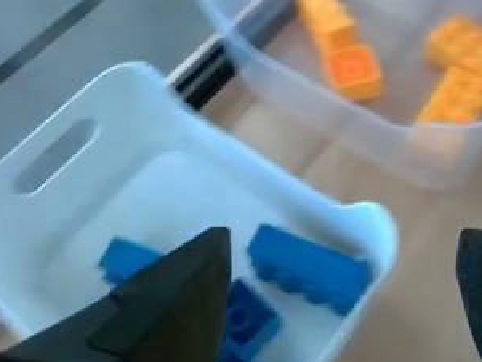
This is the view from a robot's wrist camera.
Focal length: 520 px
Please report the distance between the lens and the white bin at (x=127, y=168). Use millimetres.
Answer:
Around 340 millimetres.
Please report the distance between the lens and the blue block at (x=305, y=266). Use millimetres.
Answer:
Around 267 millimetres.
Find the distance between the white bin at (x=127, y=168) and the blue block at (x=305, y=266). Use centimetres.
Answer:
Around 14.6 centimetres.
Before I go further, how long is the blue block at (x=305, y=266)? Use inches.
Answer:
Around 2.5 inches.
